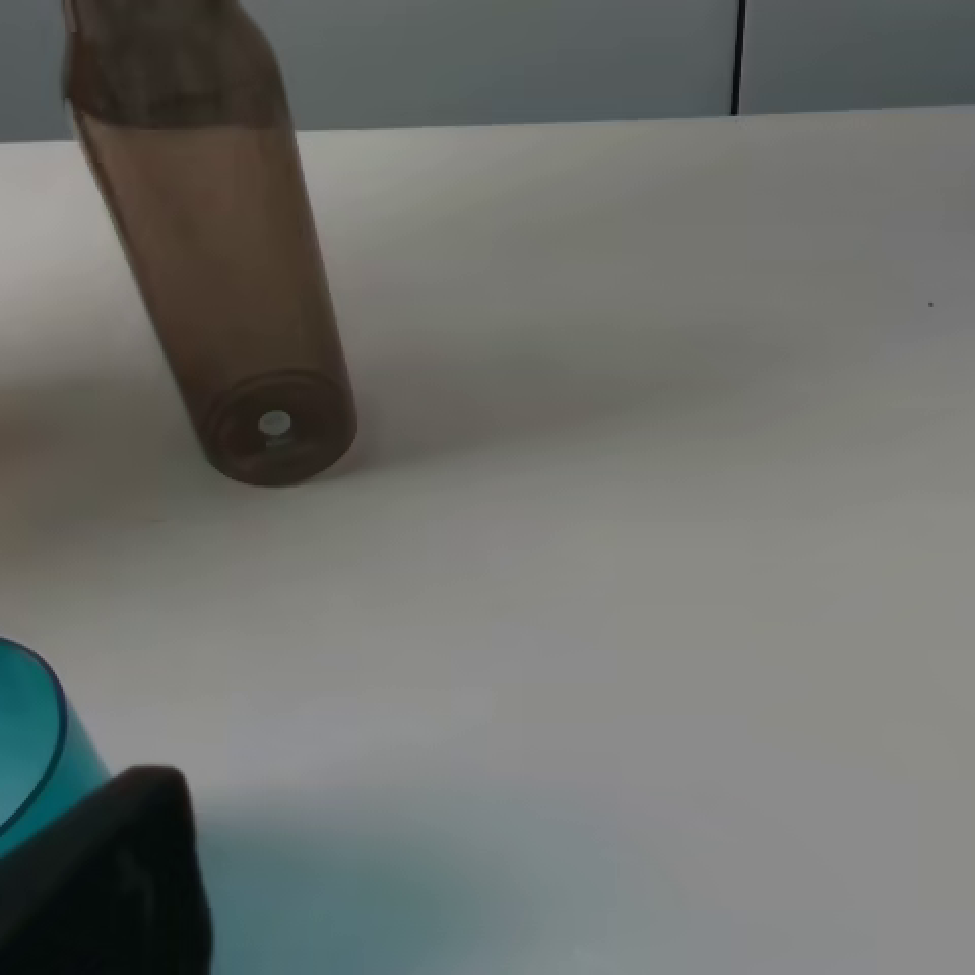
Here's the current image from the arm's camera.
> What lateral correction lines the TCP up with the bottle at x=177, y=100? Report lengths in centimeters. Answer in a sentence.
Measured sideways from the fingers, the position of the bottle at x=177, y=100 is 11.9 cm to the left.
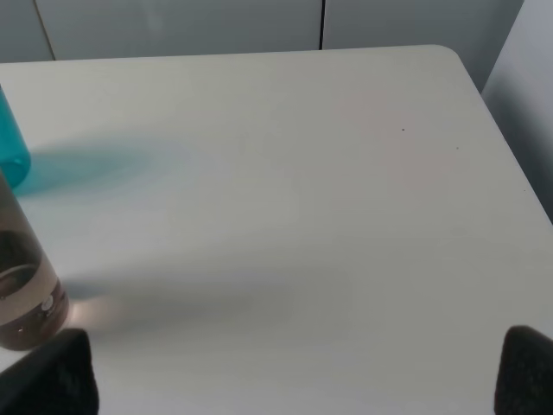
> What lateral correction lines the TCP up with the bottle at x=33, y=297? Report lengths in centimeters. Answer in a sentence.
Measured sideways from the fingers, the position of the bottle at x=33, y=297 is 16.1 cm to the left.
